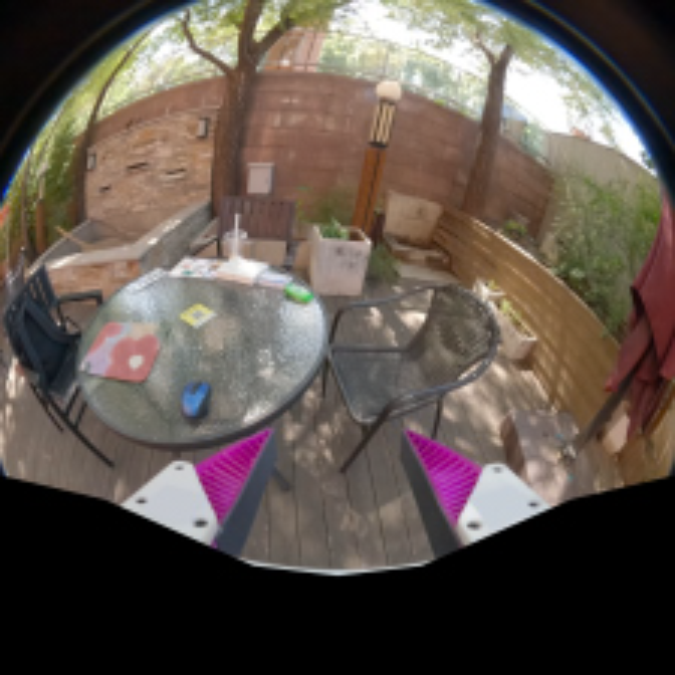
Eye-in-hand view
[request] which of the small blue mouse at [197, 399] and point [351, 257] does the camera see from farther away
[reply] point [351, 257]
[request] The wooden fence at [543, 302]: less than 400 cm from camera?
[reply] yes
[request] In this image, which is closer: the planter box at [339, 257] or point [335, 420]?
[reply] point [335, 420]
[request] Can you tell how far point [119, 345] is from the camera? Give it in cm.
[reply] 51.7
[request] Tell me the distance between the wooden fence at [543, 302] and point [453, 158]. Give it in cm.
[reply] 270.5
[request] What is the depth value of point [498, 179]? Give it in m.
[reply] 3.185
